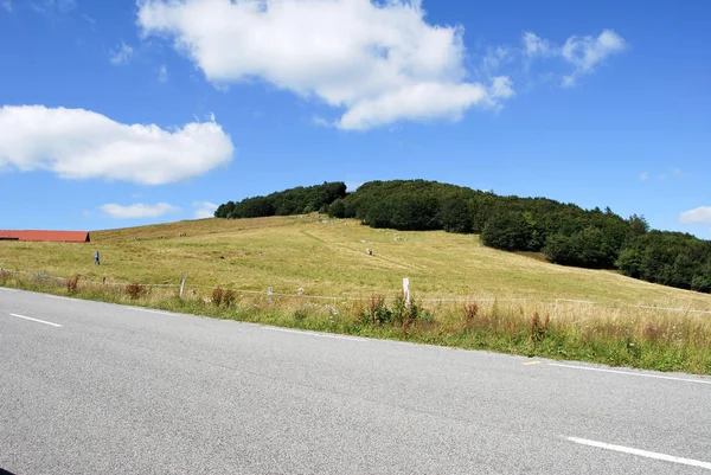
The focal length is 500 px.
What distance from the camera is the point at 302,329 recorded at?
1244 cm

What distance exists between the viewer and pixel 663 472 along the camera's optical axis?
13.0ft

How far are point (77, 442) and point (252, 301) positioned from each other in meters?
14.2

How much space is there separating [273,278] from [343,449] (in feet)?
142

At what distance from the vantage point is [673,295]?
190 feet

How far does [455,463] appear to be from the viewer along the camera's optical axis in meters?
4.02

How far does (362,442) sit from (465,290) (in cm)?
4057

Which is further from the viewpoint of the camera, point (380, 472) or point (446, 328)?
point (446, 328)

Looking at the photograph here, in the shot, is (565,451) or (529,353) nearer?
(565,451)

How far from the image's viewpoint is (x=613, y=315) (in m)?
11.7

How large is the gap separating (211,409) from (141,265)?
164ft

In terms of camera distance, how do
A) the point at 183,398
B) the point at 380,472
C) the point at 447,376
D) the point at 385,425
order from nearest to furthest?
the point at 380,472, the point at 385,425, the point at 183,398, the point at 447,376

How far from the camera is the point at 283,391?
6.15 m

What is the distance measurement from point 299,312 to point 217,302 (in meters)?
4.06

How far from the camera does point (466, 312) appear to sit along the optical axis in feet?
40.4

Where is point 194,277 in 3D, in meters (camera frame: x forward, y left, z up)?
(45.00, 14.39, -3.61)

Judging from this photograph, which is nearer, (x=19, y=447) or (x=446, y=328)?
(x=19, y=447)

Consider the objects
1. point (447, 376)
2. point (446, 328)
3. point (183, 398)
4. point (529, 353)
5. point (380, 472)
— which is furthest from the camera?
point (446, 328)

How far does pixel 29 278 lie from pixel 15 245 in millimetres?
39181

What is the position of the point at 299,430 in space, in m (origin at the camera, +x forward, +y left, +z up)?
(4.76, 0.53, -1.83)

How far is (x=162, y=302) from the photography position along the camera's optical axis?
17922 millimetres

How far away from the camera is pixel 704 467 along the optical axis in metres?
4.07

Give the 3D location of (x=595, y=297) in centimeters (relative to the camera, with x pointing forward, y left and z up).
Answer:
(4453, -2128, -536)
